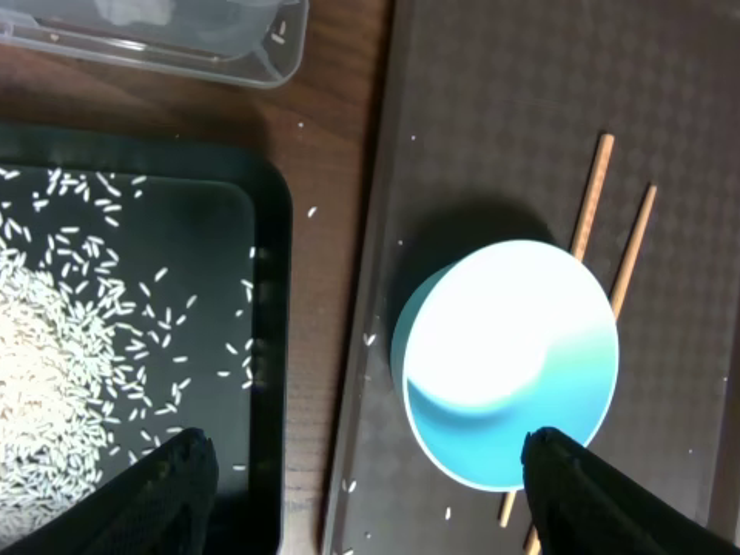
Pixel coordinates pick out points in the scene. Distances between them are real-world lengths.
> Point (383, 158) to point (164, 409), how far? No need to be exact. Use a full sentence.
The distance separating point (383, 158) and point (164, 409) is roughly 6 inches.
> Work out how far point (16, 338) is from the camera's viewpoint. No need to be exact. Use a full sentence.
From where the picture was taken, point (16, 338) is about 8 inches away.
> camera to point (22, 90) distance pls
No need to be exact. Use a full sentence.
As far as I can tell, point (22, 90) is 8 inches from the camera.
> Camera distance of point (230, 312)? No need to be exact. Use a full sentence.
Point (230, 312) sits 9 inches from the camera.
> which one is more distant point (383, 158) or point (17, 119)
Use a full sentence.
Between point (383, 158) and point (17, 119), the one lying at greater depth is point (383, 158).
